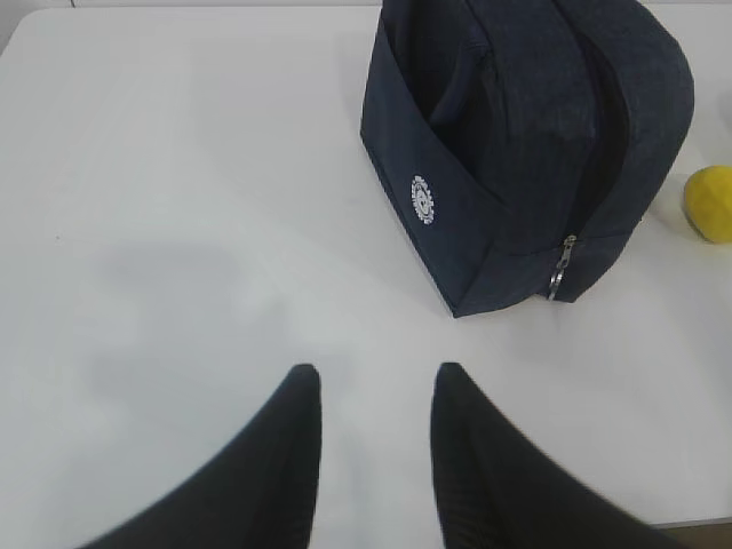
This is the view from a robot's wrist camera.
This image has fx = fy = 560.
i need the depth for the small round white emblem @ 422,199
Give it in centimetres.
approximately 36 centimeters
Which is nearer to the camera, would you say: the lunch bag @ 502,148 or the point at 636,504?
the lunch bag @ 502,148
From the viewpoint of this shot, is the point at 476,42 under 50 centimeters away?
yep
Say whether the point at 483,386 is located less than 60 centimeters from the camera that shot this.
yep
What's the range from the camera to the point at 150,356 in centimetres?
approximately 34 centimeters
